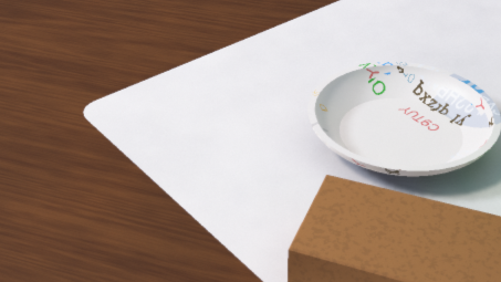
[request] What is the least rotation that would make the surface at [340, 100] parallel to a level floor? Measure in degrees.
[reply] 38
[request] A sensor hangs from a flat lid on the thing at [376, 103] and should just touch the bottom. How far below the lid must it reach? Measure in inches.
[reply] 0.5
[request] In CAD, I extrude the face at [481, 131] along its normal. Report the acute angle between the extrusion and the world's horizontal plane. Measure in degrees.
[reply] 47
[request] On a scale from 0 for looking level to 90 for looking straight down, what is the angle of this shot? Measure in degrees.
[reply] 37
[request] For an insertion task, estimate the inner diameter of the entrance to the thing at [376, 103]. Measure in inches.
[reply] 3.2
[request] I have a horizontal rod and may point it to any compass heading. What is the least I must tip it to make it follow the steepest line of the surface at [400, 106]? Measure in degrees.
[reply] 0
